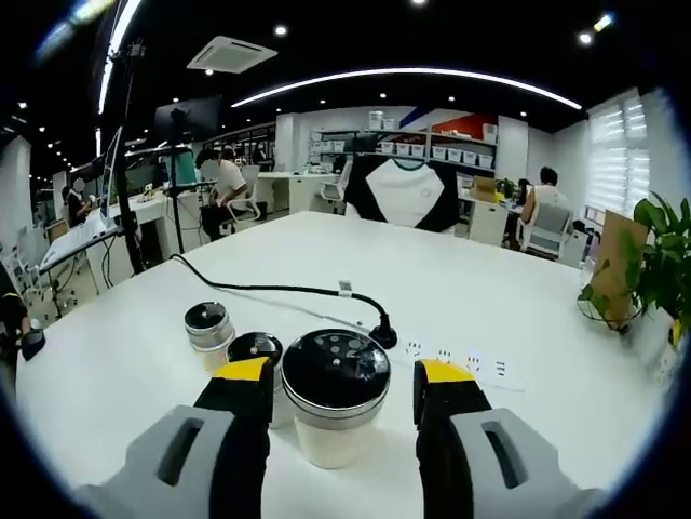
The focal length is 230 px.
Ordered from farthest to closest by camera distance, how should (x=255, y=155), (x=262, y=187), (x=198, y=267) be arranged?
(x=255, y=155)
(x=262, y=187)
(x=198, y=267)

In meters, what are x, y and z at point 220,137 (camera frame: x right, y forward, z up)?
(-3.358, 5.000, 3.340)

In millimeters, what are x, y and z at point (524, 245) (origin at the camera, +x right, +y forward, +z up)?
(1809, 1740, 129)

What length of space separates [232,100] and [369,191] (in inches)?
191.49

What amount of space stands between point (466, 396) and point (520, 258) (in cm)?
73.8

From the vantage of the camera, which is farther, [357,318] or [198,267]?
[198,267]

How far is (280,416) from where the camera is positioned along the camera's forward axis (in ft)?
0.502

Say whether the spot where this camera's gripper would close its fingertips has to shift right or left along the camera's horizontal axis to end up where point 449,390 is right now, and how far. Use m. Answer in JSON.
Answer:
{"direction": "right", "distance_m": 0.031}

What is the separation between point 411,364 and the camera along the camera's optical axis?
23.9 cm

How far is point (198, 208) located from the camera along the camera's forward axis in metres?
1.708

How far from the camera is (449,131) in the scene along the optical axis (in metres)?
3.937

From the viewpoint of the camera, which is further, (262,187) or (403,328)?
(262,187)

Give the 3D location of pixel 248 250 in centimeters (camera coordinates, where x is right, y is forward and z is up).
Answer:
(-23.5, 54.0, 2.2)

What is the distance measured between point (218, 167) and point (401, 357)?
2338mm

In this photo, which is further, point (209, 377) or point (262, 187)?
point (262, 187)

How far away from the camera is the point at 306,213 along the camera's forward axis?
3.044 ft

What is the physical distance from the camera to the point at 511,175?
340.6 centimetres

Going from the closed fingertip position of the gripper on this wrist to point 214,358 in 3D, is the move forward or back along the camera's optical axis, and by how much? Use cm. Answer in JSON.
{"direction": "forward", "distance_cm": 3.8}

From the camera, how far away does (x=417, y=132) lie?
413.0 centimetres

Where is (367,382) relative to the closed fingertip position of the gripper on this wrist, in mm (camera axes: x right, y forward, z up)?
(0, -37, 1)

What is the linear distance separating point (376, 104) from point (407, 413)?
567.8 cm

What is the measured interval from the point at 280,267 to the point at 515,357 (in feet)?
1.485

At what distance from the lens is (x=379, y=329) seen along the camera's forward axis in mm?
267

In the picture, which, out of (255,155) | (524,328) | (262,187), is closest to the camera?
(524,328)

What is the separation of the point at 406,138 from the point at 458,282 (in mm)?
4895

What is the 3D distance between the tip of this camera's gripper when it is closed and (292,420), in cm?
11.2

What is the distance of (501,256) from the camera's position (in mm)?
580
